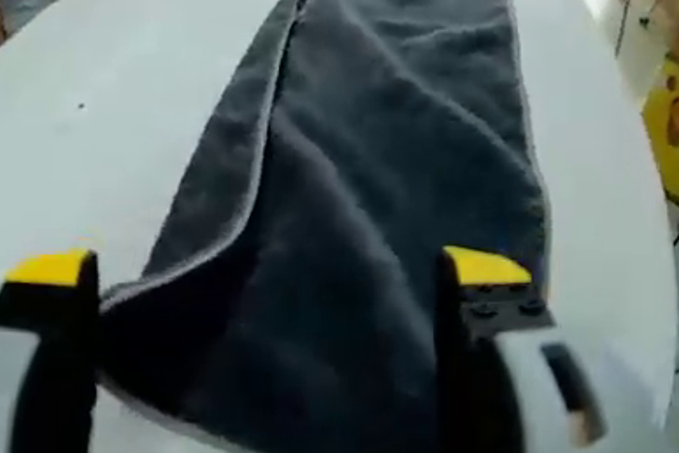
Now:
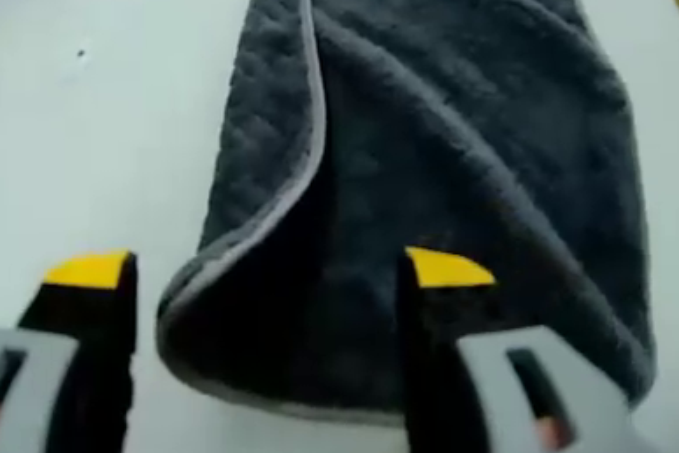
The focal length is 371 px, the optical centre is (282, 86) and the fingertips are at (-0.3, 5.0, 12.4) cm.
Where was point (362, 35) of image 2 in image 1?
[307, 135]
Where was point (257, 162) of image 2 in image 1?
[192, 229]
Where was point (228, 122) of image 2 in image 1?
[181, 191]
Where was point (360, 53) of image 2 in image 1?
[300, 152]
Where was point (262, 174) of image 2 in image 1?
[193, 240]
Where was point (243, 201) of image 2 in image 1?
[173, 257]
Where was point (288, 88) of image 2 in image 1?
[233, 173]
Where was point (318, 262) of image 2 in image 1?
[224, 320]
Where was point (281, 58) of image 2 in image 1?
[235, 146]
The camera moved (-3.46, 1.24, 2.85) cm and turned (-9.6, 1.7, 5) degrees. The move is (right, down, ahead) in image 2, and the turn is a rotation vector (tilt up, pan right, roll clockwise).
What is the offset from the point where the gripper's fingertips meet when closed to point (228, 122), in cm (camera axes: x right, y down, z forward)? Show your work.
In image 1: (181, 191)
Lens distortion: too large to triangulate
Estimated depth ≈ 25.3 cm
Right of the camera = (x - centre x) * depth / focal length = (228 - 282) * 25.3 / 371 = -3.7 cm
Down from the camera = (y - centre y) * depth / focal length = (122 - 86) * 25.3 / 371 = 2.5 cm
From the fingertips = (right, down, depth) - fingertips = (-3.7, 2.5, 25.3) - (-0.3, 5.0, 12.4) = (-3.4, -2.5, 12.9) cm
Between the fingers? no
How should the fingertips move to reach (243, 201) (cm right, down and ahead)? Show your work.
In image 1: (173, 257)
Lens distortion: too large to triangulate
Estimated depth ≈ 20.8 cm
Right of the camera ≈ -2.3 cm
Down from the camera ≈ 6.6 cm
From the fingertips = (right, down, depth) - fingertips = (-2.3, 6.6, 20.8) - (-0.3, 5.0, 12.4) = (-2.0, 1.6, 8.4) cm
Between the fingers? no
